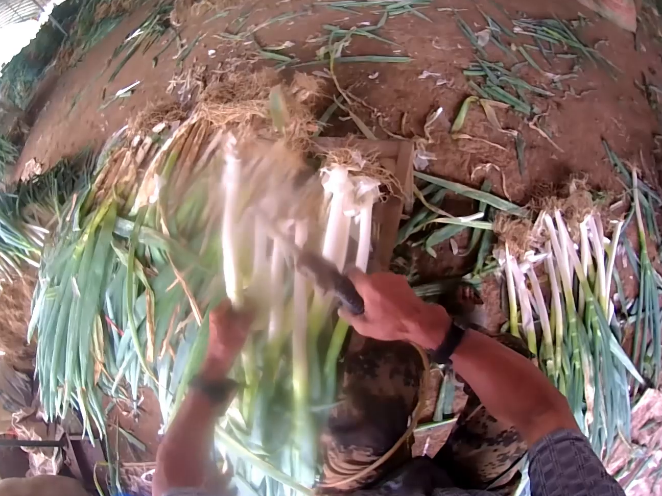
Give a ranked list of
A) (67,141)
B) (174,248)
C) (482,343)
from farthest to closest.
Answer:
(67,141) > (174,248) > (482,343)

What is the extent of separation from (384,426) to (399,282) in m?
0.22

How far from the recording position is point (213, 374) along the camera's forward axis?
40.4 centimetres

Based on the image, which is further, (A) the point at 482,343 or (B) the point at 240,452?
(B) the point at 240,452

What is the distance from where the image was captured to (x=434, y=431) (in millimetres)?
768

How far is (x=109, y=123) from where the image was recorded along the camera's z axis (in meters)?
1.63

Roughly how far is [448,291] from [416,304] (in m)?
0.50

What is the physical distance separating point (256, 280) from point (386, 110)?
0.87 metres

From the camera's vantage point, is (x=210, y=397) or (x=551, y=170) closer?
(x=210, y=397)

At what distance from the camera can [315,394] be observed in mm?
525

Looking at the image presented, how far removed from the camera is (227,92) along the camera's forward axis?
0.73 m

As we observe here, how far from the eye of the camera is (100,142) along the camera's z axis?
1510 millimetres

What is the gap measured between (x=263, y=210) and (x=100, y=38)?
378.7 centimetres

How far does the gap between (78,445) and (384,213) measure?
154.1 cm

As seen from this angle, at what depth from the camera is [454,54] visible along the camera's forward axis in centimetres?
112.3

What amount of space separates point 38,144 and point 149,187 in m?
2.70

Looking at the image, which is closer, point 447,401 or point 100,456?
point 447,401

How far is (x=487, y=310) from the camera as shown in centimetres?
80.3

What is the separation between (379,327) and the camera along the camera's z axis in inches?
15.30

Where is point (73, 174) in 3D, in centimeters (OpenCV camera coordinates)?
(-168.9, -47.7, 151.6)

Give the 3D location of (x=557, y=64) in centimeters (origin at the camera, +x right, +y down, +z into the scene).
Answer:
(112.2, -83.7, 100.4)

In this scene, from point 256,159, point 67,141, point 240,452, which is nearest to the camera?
point 240,452

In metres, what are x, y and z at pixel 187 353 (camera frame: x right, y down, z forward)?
(-0.305, 0.235, 0.605)
